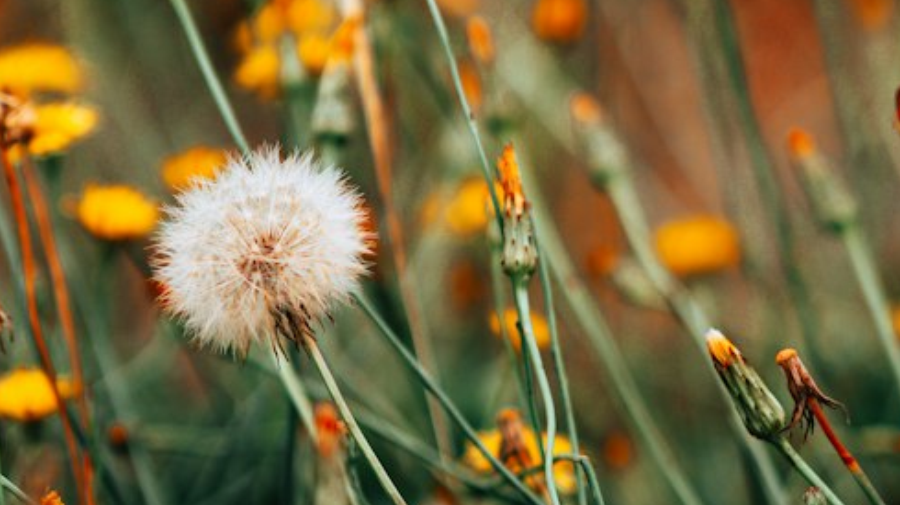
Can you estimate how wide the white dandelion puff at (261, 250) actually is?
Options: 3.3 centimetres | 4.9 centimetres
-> 3.3 centimetres
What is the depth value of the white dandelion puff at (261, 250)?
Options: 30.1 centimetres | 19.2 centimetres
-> 30.1 centimetres
